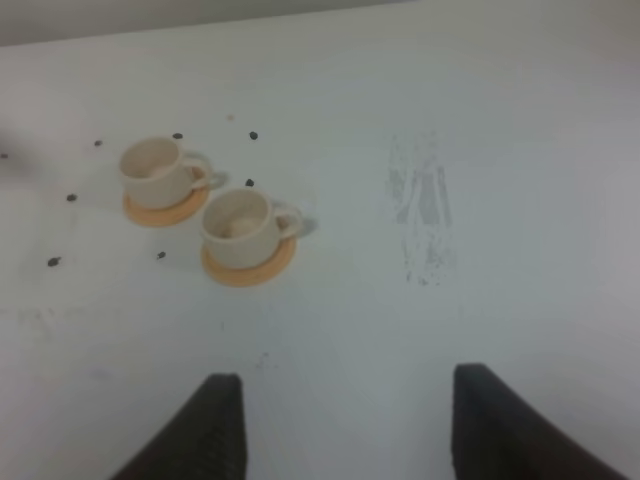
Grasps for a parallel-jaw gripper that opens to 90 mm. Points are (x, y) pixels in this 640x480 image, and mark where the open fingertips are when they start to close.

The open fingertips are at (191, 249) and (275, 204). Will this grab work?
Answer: Yes

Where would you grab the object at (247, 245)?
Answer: [[199, 256], [312, 220]]

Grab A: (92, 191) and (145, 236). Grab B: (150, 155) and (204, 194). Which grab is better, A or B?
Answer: B

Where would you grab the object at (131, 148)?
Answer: [[119, 209], [203, 157]]

